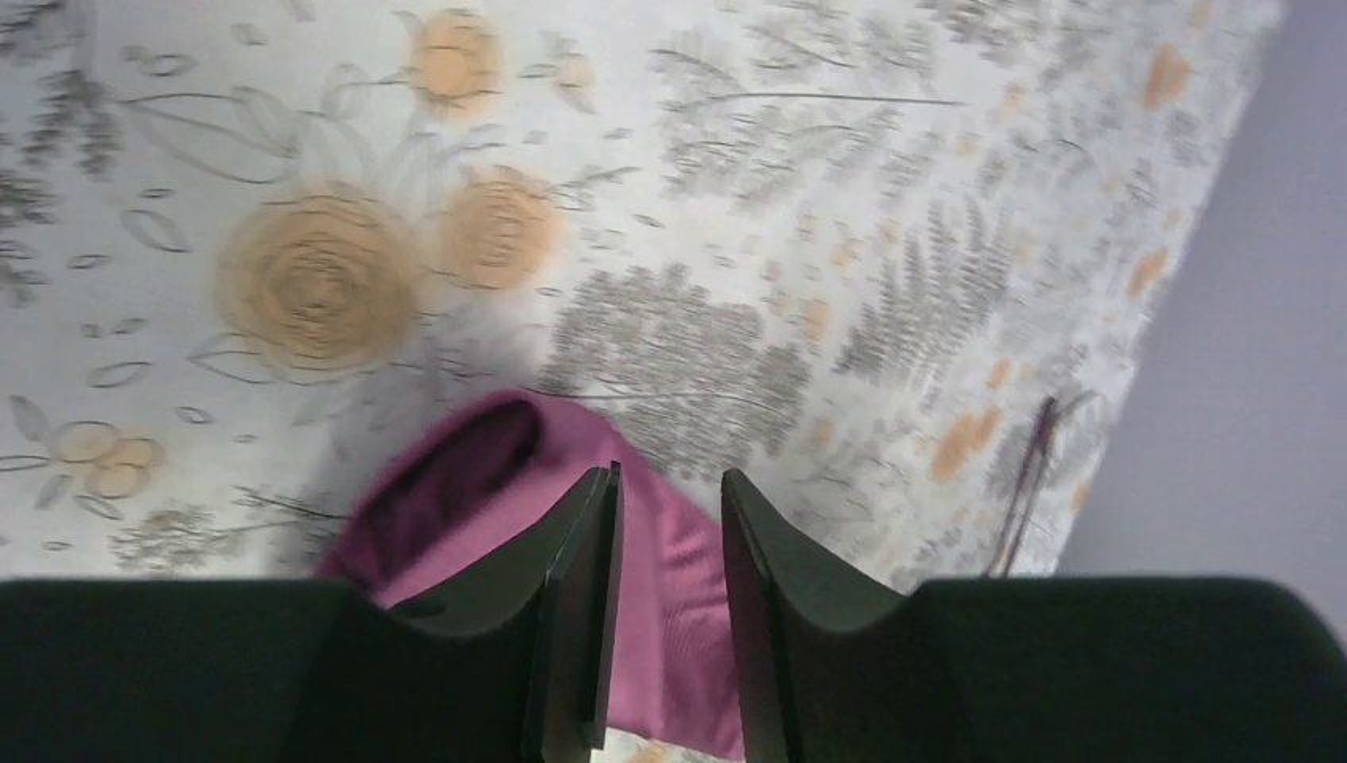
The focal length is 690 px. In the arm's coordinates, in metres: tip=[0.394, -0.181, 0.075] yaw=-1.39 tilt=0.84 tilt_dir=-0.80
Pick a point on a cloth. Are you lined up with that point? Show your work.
Cloth: at (502, 457)
Where the gripper would land if lowered vertically: (526, 390)
Offset right in the image: about -0.006 m
Offset up in the image: about -0.022 m
Image right, in the arm's axes = (cos(yaw), sin(yaw)) = (cos(-1.39), sin(-1.39)) = (0.180, -0.984)
Image up, in the arm's axes = (-sin(yaw), cos(yaw)) = (0.984, 0.180)
Move = offset right * image right + offset up * image up = -0.006 * (0.180, -0.984) + (-0.022) * (0.984, 0.180) = (-0.023, 0.002) m
Goal = tip + move = (0.394, -0.181) + (-0.023, 0.002) = (0.371, -0.179) m
Length of the move = sqrt((-0.023)^2 + 0.002^2) = 0.023 m
Lined up (within 0.02 m)? 0.023 >= 0.02, so no
